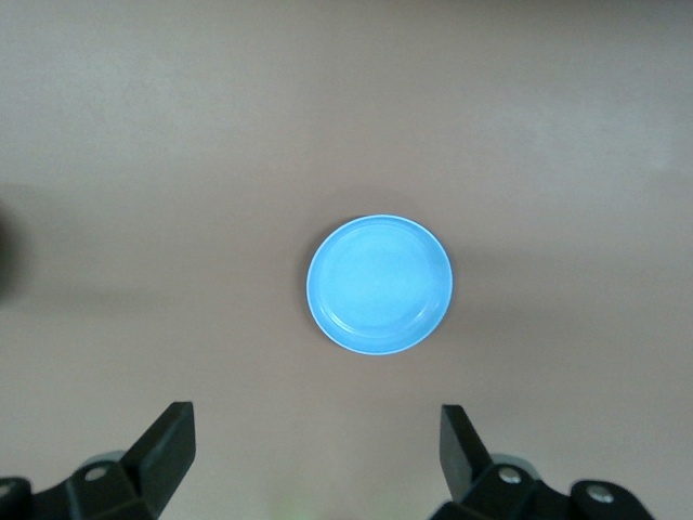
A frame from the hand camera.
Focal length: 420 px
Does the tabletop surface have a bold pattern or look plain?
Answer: Plain, with no bold pattern
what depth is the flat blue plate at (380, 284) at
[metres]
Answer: 0.583
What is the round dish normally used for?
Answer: It is normally used for holding or serving food.
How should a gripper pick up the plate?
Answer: Grip it gently by the rim
